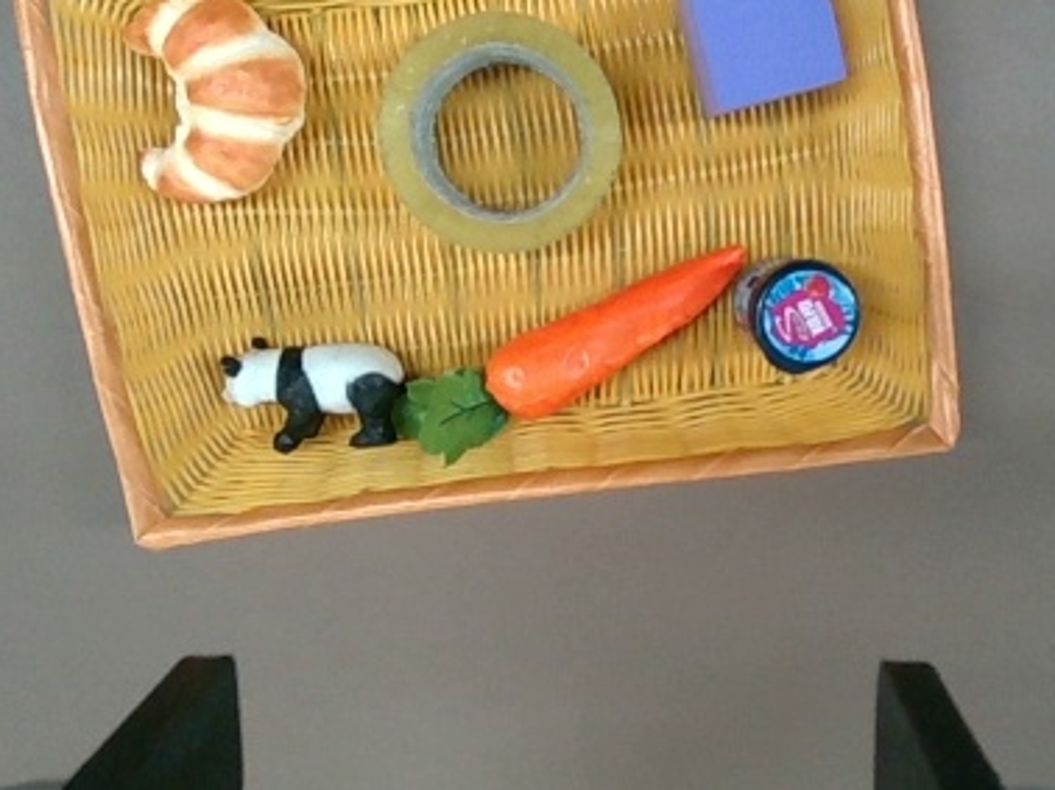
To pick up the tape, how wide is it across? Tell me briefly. Looks like 4.3 inches.
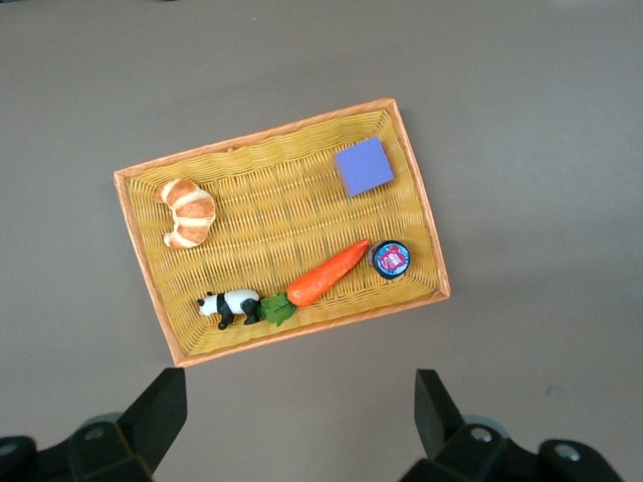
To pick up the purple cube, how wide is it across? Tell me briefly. Looks like 2.5 inches.
